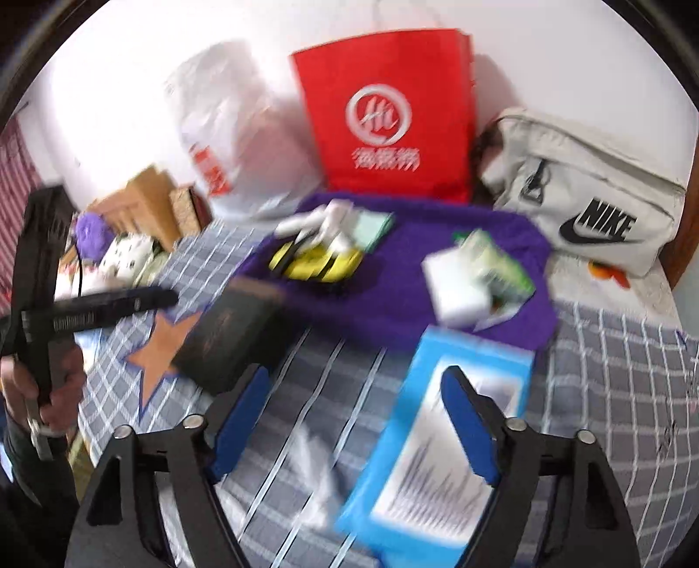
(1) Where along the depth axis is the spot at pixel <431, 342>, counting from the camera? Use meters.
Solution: Roughly 0.189 meters.
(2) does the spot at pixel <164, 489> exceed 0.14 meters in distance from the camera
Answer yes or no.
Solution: yes
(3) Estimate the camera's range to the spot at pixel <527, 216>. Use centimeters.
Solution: Estimated at 28.8 centimeters.
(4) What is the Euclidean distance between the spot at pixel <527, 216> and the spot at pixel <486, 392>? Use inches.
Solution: approx 10.1 inches
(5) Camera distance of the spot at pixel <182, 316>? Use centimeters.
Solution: That's 33.6 centimeters.
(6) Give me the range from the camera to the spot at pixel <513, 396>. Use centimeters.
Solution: 14.8 centimeters from the camera.
